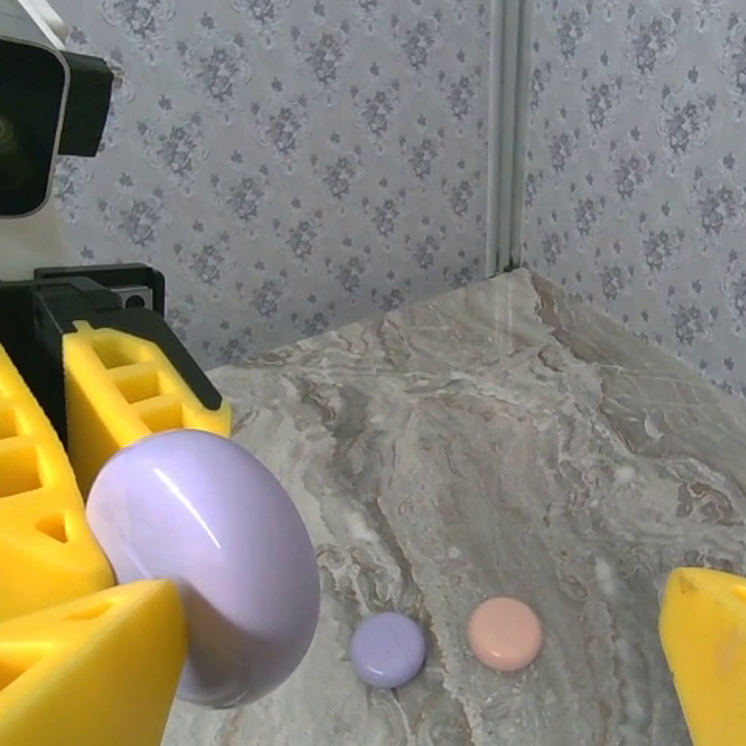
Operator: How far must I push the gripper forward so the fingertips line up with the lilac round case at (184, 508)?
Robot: Around 7 millimeters
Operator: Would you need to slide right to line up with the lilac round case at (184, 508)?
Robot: No
